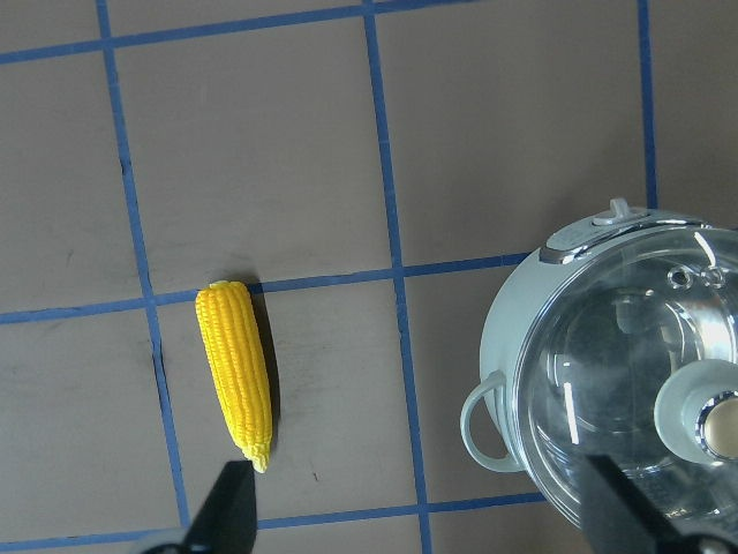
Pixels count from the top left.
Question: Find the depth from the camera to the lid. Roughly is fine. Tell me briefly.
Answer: It's roughly 45 centimeters from the lens.

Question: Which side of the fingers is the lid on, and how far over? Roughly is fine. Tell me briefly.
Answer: 20 centimeters right or so.

